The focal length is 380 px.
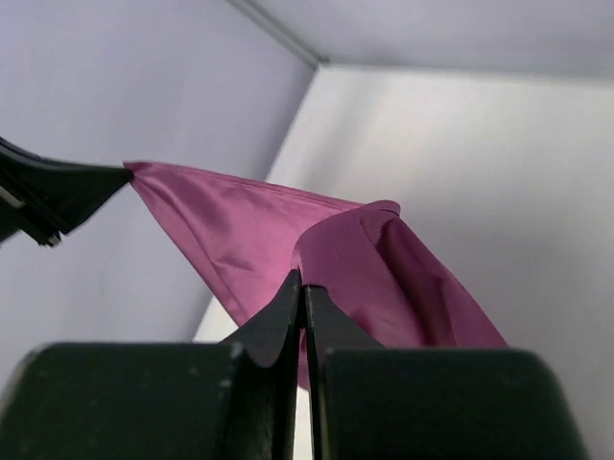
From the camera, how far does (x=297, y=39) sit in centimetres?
74.2

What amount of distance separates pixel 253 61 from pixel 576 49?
52.7 cm

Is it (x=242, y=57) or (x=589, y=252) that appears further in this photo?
(x=242, y=57)

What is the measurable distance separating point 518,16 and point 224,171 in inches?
22.16

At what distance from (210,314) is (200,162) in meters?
0.334

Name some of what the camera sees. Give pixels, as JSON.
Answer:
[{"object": "napkin", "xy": [384, 278]}]

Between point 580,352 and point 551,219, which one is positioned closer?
point 580,352

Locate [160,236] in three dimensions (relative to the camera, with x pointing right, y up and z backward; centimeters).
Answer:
(-29.9, -1.4, -75.7)

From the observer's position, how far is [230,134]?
75.9 cm

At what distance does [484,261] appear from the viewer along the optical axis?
1.434 ft

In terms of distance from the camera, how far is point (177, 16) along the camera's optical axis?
2.052 feet

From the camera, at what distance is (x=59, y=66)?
1.851ft

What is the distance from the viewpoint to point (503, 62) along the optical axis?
48.2cm

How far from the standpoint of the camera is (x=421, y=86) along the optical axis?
1.867 feet

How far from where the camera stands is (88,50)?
576 millimetres

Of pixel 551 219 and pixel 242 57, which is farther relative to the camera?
pixel 242 57

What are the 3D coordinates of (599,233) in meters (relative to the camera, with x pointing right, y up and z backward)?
(0.286, -0.004, -0.365)

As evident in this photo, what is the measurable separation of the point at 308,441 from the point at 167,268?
2.564ft
